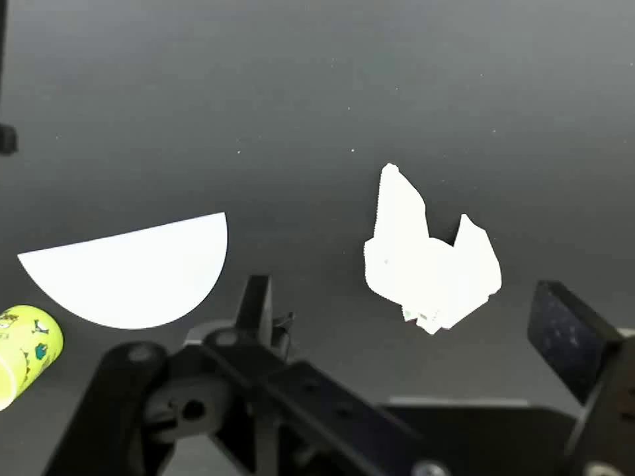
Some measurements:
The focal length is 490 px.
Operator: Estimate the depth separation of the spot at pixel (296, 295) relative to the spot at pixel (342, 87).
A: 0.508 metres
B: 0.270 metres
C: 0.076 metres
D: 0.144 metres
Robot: C
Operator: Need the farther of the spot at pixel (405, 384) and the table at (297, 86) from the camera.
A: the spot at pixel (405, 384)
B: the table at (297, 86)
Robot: A
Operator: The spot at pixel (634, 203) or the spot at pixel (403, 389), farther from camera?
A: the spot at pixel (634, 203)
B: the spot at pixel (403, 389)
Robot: B
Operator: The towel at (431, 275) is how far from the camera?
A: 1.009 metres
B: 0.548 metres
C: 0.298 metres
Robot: B
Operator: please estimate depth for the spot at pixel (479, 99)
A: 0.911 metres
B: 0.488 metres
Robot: B
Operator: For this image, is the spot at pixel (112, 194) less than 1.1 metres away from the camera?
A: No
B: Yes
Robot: B
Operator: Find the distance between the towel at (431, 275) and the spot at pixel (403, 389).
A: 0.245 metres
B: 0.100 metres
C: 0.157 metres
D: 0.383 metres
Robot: C
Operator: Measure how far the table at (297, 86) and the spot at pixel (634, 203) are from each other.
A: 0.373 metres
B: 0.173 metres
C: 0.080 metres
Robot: A
